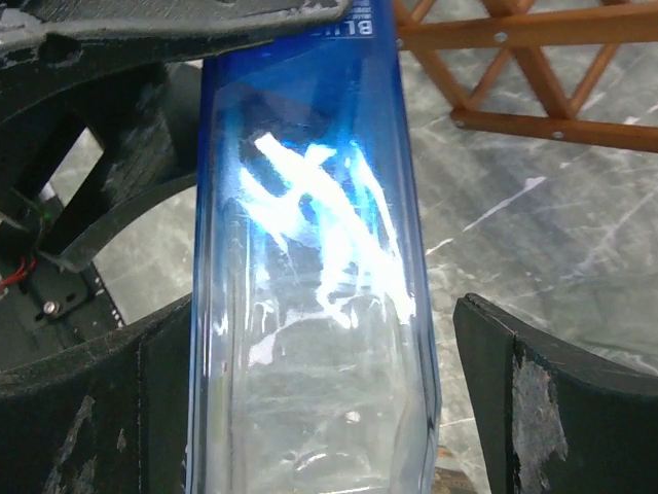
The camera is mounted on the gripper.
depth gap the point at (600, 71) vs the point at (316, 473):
26.1 centimeters
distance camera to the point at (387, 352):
10.2 centimeters
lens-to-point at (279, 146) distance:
11.7 centimeters
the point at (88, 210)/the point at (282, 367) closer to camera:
The point at (282, 367)
